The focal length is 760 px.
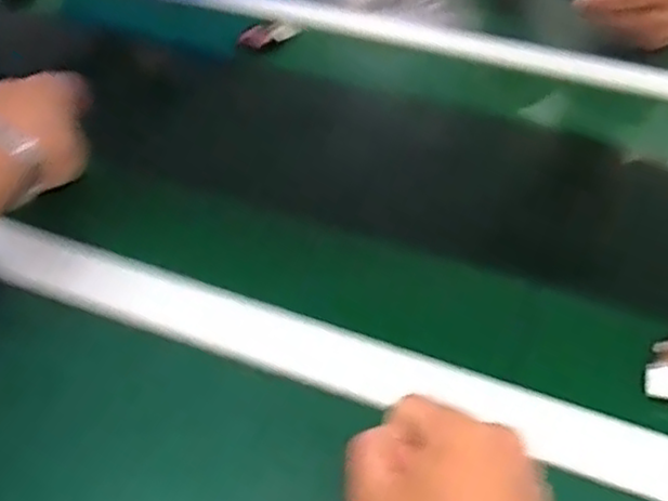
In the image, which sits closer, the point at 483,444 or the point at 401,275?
the point at 483,444

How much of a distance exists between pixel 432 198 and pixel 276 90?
33.3cm

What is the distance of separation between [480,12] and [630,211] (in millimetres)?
462

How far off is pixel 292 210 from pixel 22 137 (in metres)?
0.87

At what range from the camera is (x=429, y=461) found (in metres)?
0.33

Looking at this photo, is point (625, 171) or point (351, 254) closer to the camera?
point (625, 171)

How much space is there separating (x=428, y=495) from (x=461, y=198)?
103.2 centimetres

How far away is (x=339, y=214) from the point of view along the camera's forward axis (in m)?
1.32

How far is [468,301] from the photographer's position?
1.36 meters

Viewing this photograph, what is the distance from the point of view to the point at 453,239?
52.92 inches

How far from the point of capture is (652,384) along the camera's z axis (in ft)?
1.44

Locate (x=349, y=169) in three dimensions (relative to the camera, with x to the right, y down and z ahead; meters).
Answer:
(0.027, -0.141, 1.303)

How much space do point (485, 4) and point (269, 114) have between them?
443 millimetres

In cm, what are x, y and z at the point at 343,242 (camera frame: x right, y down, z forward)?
(1.8, -1.4, 133.5)

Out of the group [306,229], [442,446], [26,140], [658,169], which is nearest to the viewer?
[442,446]

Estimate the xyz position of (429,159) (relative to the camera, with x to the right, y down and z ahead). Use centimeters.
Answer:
(16.6, -15.8, 130.3)

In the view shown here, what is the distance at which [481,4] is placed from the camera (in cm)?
90.3

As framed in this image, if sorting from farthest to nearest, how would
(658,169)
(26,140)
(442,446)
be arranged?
(658,169) > (26,140) > (442,446)

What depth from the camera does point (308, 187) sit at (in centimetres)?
129.2

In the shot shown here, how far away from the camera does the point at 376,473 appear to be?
0.34m

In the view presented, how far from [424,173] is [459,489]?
1026 mm

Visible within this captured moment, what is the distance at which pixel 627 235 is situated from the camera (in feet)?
3.96

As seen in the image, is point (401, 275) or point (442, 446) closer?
point (442, 446)
